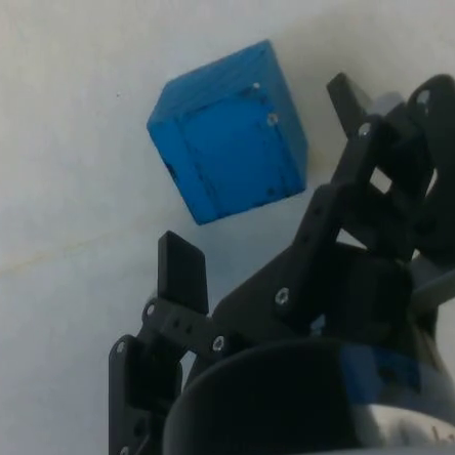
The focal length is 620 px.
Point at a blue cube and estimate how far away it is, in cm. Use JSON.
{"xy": [229, 147], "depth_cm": 23.9}
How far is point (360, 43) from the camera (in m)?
0.26
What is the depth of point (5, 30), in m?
0.28
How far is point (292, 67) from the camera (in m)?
0.27
